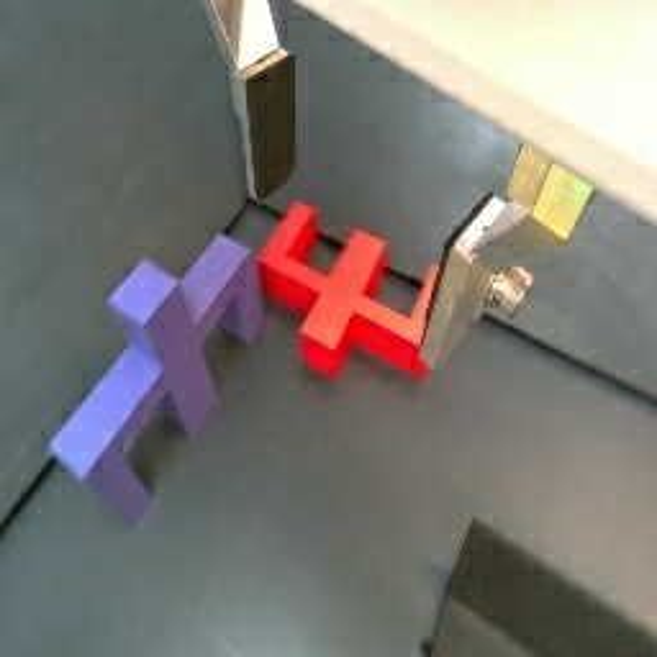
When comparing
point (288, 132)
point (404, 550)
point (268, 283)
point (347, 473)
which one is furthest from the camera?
point (268, 283)

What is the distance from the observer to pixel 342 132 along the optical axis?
0.381 m

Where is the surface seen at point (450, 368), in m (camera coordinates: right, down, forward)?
(0.106, 0.023, 0.328)

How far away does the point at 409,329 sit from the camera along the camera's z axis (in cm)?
30.9

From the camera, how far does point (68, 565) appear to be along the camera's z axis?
0.262 meters

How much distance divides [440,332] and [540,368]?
23.8 centimetres

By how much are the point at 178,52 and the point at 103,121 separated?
97 mm

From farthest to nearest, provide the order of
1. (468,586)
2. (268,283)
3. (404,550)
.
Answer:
(268,283) > (404,550) > (468,586)

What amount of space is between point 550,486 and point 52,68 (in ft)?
1.446

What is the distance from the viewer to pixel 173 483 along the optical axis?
28.7 centimetres

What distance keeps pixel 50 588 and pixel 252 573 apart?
0.429ft

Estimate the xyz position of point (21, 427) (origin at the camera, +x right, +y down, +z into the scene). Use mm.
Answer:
(-210, 50, 279)

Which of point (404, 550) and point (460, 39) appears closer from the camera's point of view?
point (460, 39)

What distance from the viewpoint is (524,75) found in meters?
0.061

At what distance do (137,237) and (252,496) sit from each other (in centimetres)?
19.4

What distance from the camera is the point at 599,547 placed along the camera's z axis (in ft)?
0.856

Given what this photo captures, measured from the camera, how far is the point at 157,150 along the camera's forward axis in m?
0.361

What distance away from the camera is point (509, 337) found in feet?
1.119

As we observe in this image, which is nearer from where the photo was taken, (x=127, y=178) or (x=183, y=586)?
(x=183, y=586)

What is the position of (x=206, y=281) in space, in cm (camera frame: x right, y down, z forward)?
(-8.2, -2.7, 28.7)

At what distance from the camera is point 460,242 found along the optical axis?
115 millimetres

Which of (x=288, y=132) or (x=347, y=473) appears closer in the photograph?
(x=288, y=132)

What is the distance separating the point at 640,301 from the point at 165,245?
388 millimetres
